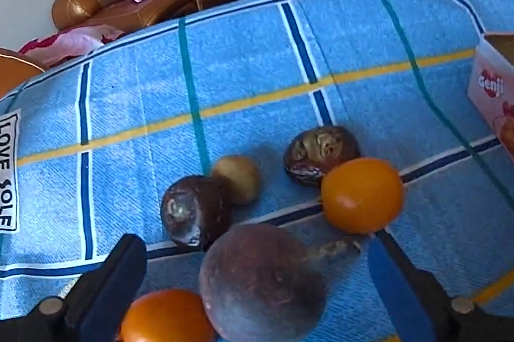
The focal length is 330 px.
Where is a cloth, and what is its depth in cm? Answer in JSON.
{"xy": [136, 84], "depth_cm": 21.2}
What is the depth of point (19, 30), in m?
1.678
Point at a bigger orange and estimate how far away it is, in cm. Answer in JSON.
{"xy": [363, 194], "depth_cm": 13.6}
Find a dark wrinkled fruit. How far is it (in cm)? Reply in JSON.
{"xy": [196, 219], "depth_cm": 14.9}
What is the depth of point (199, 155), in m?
0.195
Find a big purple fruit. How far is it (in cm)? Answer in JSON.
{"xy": [263, 294], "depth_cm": 9.7}
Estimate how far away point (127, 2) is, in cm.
180.3
